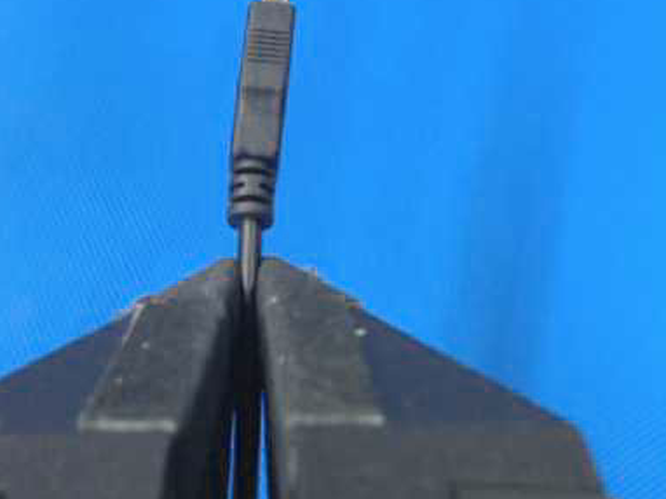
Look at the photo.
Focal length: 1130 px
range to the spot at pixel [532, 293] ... 23.6 cm
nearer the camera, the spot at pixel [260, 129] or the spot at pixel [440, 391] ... the spot at pixel [440, 391]
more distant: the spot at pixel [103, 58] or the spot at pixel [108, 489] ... the spot at pixel [103, 58]
